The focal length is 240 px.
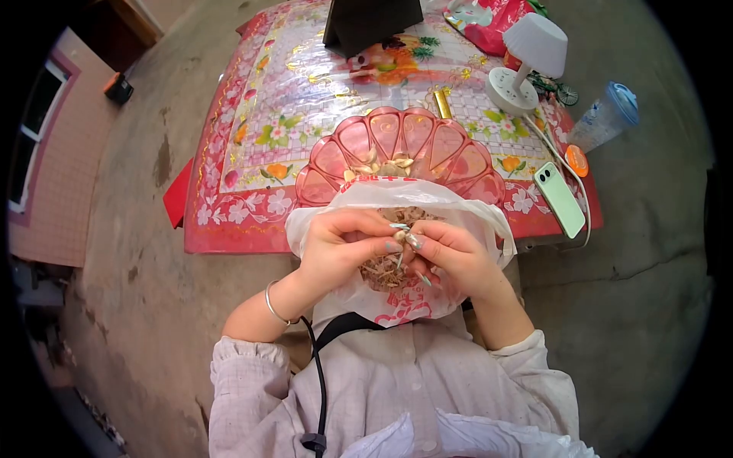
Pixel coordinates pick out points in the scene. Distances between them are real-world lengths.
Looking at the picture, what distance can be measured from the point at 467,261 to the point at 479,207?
74 mm

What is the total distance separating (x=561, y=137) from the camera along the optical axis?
38.0 cm

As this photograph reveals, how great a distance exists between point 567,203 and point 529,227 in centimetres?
11.9

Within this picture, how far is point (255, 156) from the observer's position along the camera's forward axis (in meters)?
0.431

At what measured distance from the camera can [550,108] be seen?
39.8cm

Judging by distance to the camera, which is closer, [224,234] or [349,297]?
[349,297]

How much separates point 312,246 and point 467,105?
0.421 m

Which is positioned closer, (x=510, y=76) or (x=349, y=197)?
(x=349, y=197)

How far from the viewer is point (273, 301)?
25.0 cm

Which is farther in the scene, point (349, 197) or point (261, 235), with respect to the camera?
point (261, 235)

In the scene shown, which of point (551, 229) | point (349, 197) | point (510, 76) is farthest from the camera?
point (510, 76)

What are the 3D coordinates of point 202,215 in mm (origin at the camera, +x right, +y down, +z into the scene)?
(-348, -14, 416)

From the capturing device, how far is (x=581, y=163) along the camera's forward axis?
1.103 ft

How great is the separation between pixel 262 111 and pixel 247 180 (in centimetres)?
17.1

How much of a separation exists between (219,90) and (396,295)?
0.677m

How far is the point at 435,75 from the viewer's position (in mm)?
434

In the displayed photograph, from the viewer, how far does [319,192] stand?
40.2 centimetres

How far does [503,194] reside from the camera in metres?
0.272

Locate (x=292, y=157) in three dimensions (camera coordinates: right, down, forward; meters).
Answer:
(-0.137, -0.123, 0.421)

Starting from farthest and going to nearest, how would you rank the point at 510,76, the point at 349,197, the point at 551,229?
the point at 510,76 > the point at 551,229 > the point at 349,197

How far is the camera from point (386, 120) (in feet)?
1.427

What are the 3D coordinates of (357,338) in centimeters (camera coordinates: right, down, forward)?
(-1.1, 18.5, 34.3)

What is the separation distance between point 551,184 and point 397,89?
0.373 m
